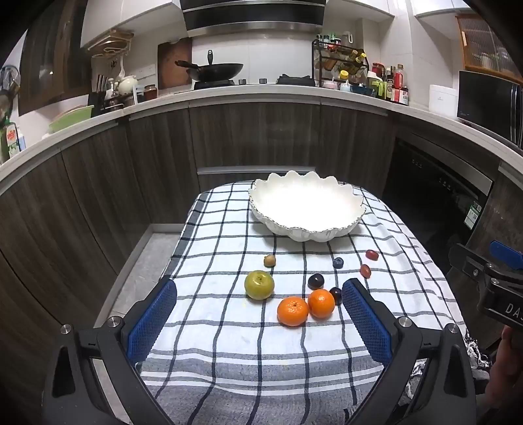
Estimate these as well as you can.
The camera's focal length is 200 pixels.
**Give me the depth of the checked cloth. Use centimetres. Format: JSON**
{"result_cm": 23.4}

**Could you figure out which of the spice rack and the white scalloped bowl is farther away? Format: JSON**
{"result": "spice rack"}

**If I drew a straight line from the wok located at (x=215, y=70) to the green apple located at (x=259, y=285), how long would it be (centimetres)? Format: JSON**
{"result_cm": 103.7}

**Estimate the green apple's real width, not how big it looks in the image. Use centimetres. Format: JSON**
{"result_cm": 4.7}

